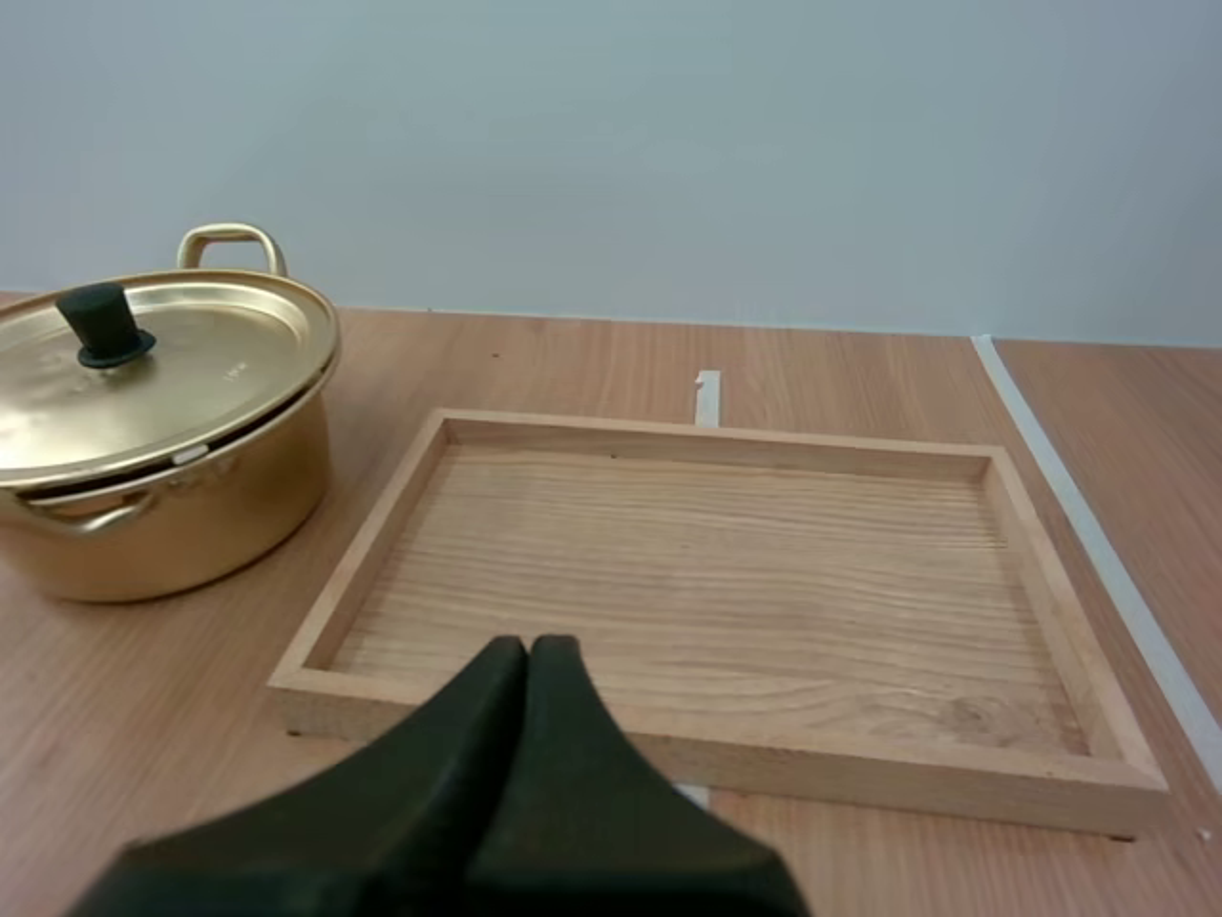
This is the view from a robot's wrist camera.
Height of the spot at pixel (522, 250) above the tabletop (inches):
1.8
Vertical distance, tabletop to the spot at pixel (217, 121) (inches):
4.6
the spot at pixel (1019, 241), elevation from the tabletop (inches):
2.4
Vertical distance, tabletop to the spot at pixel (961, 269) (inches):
1.7
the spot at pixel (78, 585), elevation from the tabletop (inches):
0.7
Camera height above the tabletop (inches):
8.5
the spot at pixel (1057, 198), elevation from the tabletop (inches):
3.4
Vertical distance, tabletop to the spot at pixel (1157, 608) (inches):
0.0
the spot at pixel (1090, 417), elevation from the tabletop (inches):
0.0
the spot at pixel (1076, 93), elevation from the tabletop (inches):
5.4
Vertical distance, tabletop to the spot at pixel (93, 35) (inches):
6.4
